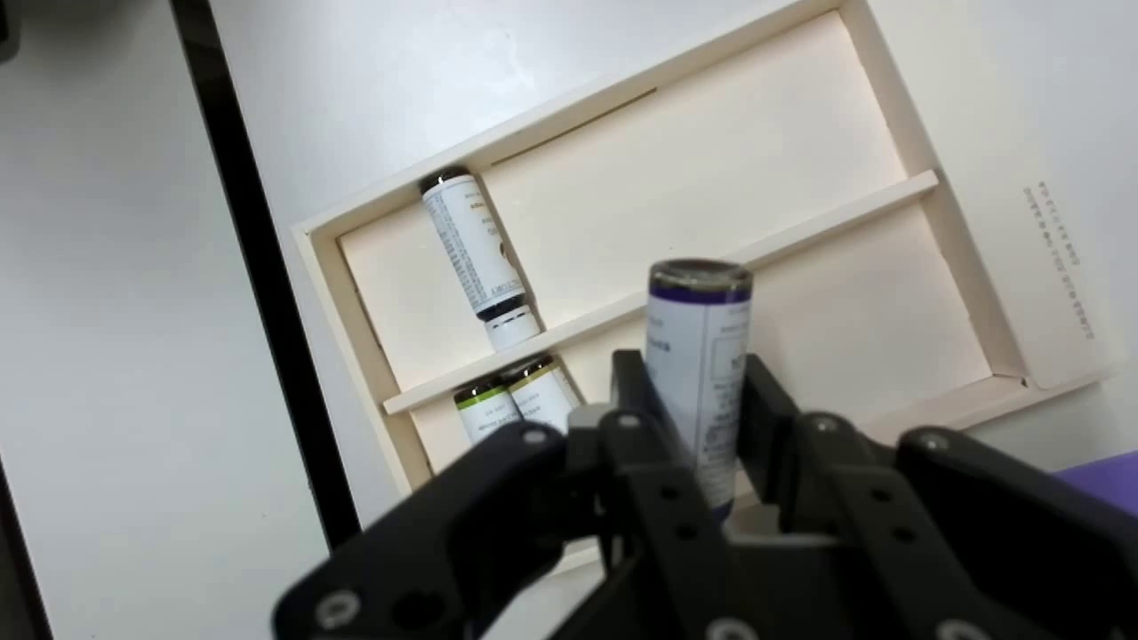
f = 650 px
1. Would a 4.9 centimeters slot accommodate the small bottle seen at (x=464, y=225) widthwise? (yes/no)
yes
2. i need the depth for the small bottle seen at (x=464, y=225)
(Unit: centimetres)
27.6 centimeters
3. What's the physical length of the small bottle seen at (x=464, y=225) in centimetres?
8.1 centimeters
